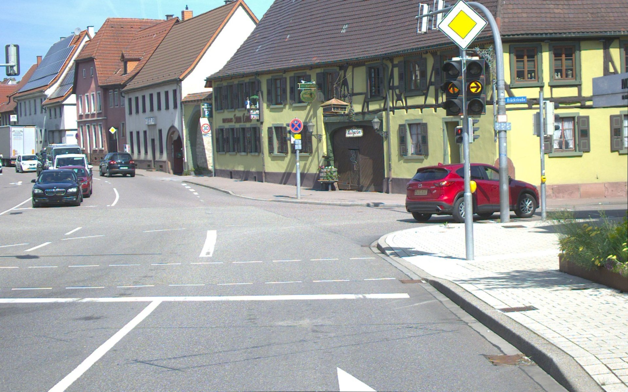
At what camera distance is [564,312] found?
11000mm

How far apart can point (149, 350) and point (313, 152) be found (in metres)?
46.4

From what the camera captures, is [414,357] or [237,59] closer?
[414,357]

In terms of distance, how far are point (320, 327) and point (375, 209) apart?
28.6m

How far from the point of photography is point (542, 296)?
493 inches

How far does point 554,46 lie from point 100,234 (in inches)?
866

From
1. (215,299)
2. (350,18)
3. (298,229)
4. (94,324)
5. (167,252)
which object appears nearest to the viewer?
(94,324)

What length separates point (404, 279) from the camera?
53.8ft

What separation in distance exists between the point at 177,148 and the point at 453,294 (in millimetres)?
64531

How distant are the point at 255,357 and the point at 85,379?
1520 mm

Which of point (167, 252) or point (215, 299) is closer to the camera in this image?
point (215, 299)

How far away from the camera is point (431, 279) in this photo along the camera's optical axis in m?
16.4

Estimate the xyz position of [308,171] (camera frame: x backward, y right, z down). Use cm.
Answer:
(-5711, -16, -104)

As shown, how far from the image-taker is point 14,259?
2141cm

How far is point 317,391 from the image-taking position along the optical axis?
26.0 ft

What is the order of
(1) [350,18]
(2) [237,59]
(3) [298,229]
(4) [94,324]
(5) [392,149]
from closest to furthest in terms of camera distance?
1. (4) [94,324]
2. (3) [298,229]
3. (5) [392,149]
4. (1) [350,18]
5. (2) [237,59]

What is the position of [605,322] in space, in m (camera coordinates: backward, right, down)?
(-10.14, 2.66, 1.17)

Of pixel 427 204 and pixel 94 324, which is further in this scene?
pixel 427 204

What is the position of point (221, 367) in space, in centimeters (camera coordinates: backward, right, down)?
(-902, -72, 140)

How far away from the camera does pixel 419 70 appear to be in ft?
159

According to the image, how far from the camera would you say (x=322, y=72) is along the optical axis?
55480 mm

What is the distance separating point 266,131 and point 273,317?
4941cm

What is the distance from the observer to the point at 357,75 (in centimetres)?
5286
